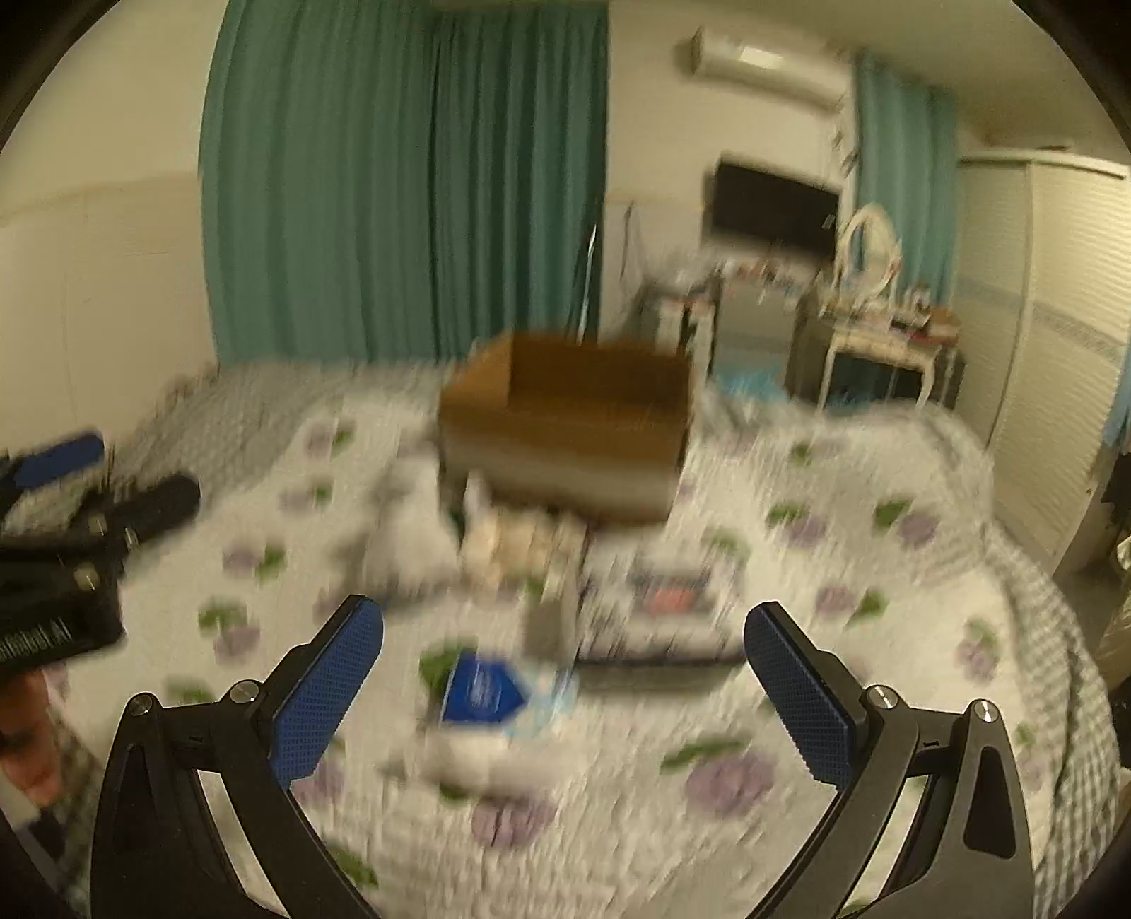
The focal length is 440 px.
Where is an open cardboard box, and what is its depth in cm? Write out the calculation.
Location: (566, 439)
Edges: (438, 415), (687, 440)
Size in the image = √((687 − 438)² + (440 − 415)²) = 250 px
Actual size ≈ 21.5 cm
Distance from the camera = focal length × actual size ÷ size in the image = 440 × 21.5 ÷ 250 = 37.8 cm
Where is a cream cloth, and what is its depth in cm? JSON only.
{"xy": [510, 545], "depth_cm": 33.6}
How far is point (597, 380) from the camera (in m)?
0.515
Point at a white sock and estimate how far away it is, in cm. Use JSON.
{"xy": [403, 538], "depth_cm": 27.8}
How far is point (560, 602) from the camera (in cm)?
32.0
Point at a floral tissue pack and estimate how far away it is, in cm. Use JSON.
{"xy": [658, 609], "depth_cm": 25.1}
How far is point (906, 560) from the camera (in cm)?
29.8
